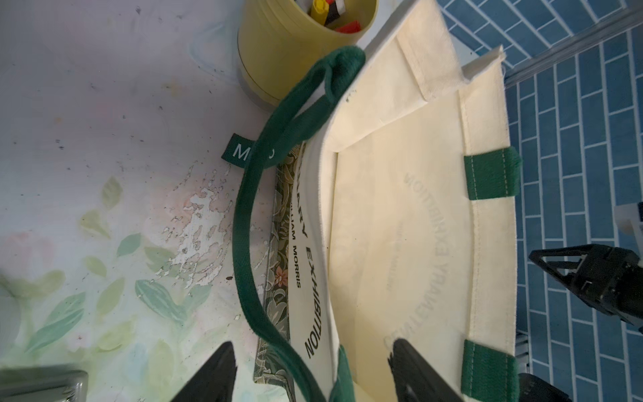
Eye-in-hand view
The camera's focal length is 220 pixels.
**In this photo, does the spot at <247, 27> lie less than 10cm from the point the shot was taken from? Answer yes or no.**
no

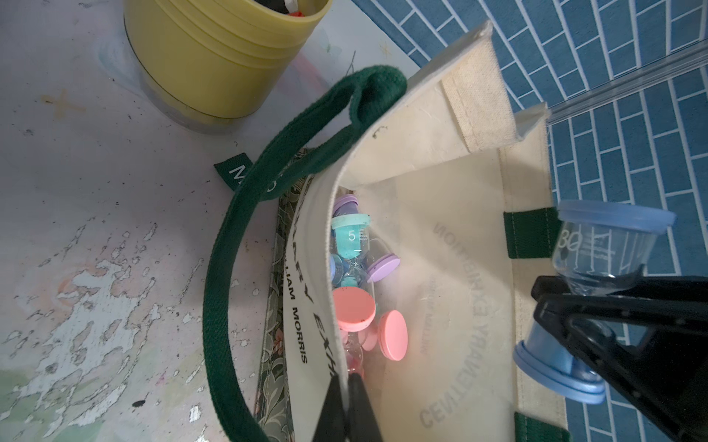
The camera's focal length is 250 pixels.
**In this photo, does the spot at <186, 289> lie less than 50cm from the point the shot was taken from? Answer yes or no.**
yes

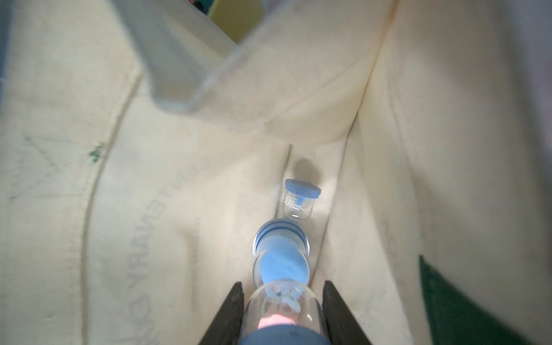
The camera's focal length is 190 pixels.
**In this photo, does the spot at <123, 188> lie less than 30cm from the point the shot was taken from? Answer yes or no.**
yes

